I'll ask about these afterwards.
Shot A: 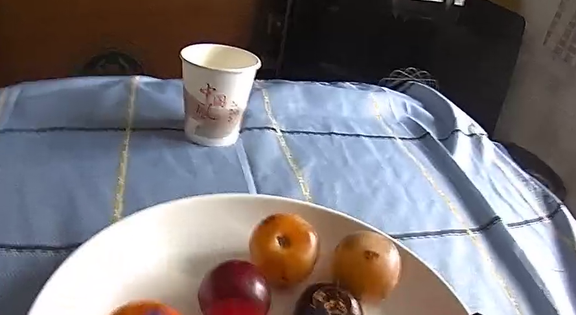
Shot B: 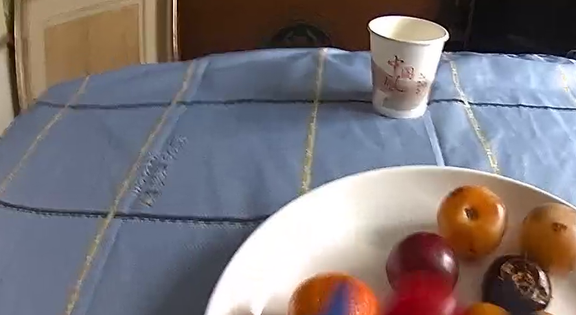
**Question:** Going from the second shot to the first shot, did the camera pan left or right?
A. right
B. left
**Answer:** A

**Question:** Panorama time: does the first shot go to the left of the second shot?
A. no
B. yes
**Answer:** A

